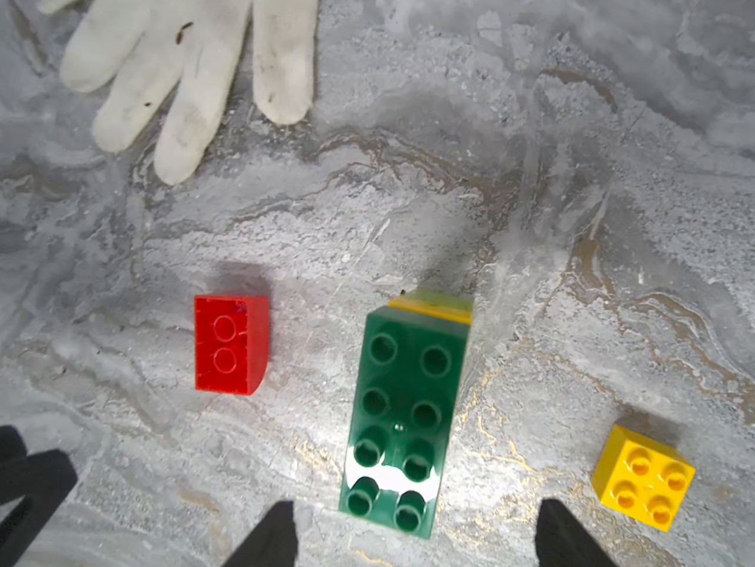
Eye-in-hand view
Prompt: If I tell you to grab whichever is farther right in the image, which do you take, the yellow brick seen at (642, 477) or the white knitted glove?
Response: the yellow brick

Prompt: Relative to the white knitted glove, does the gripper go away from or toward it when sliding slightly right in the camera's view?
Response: away from

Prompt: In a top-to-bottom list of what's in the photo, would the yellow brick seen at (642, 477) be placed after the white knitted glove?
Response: yes

